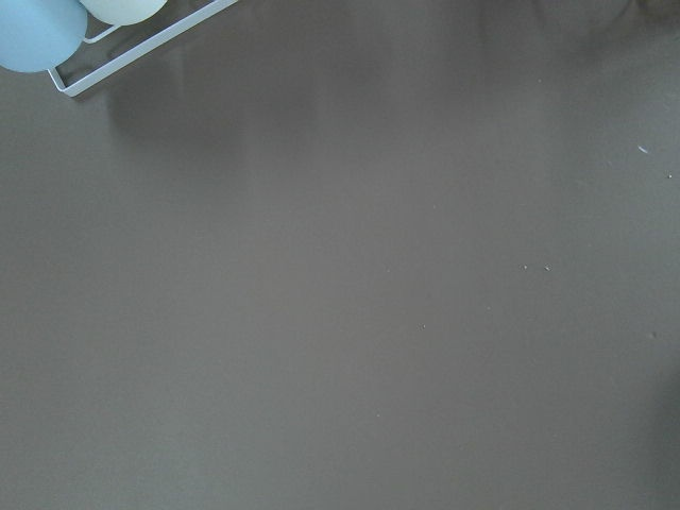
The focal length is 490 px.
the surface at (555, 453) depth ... 16.1 inches.
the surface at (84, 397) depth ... 17.0 inches.
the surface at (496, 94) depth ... 16.3 inches.
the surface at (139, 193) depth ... 16.9 inches.
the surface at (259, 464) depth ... 16.6 inches.
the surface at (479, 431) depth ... 16.2 inches.
